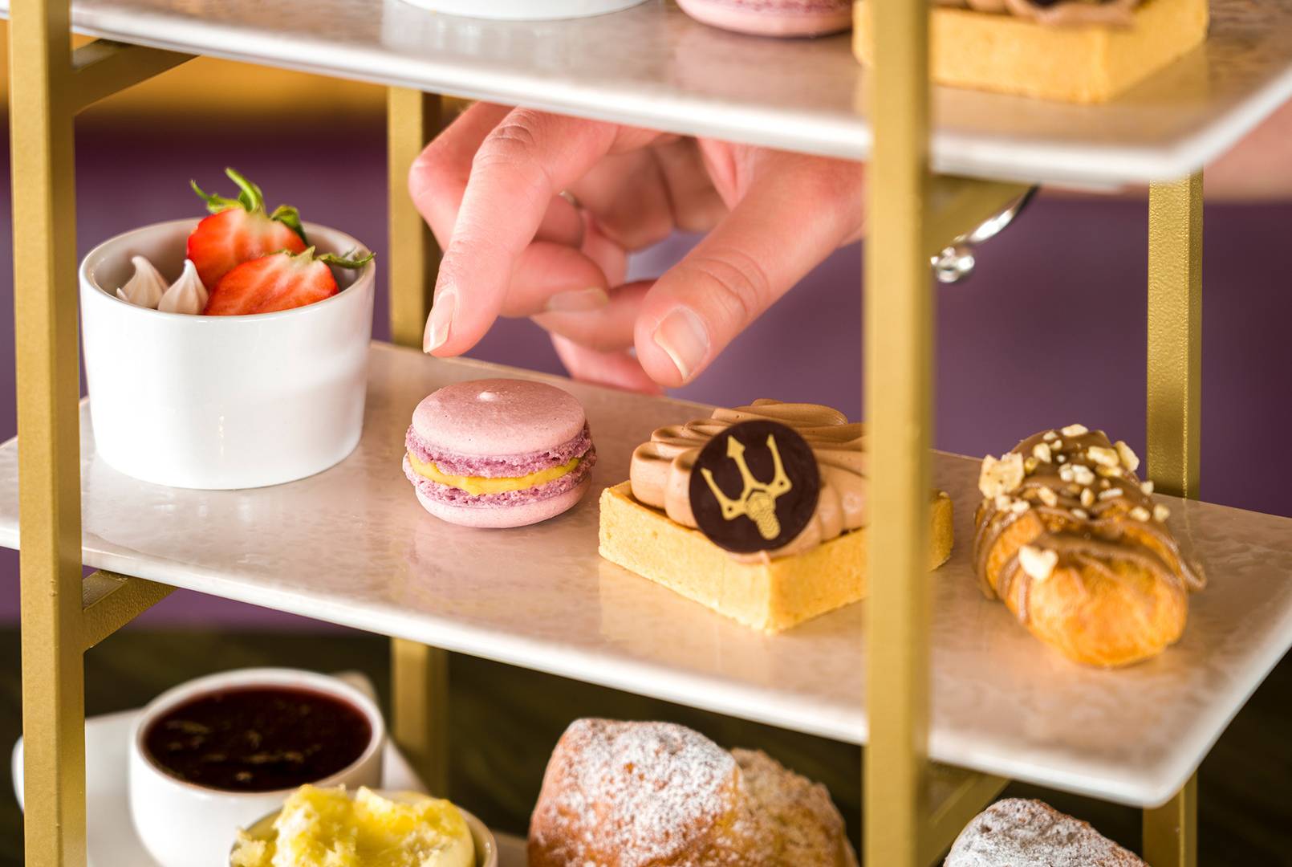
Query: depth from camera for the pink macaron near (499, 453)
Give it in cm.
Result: It's 58.1 cm away.
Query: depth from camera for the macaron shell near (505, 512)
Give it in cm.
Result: It's 58.7 cm away.
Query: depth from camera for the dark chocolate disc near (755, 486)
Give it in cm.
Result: It's 54.4 cm away.
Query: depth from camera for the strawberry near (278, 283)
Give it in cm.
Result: It's 60.6 cm away.
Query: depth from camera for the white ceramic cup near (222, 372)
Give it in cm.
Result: It's 58.9 cm away.
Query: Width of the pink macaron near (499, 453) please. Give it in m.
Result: It measures about 0.043 m.
